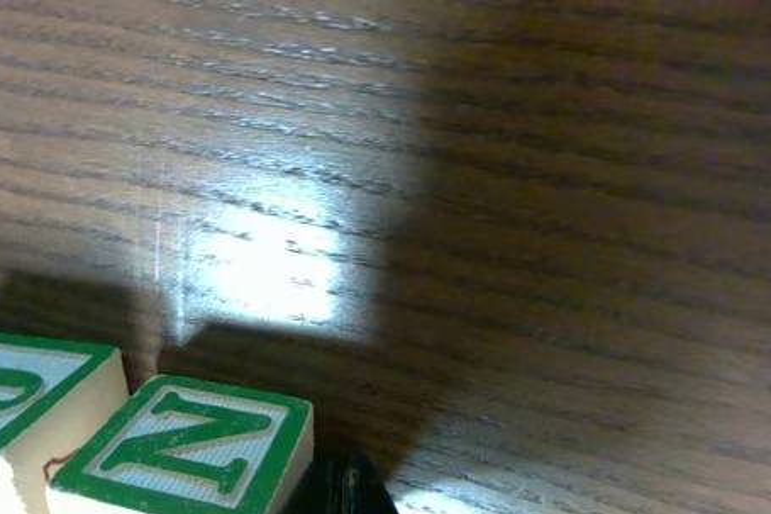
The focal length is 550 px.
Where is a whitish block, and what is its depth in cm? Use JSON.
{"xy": [171, 491], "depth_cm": 7.1}
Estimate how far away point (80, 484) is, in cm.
7.1
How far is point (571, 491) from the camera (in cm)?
8.5
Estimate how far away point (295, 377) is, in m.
0.089
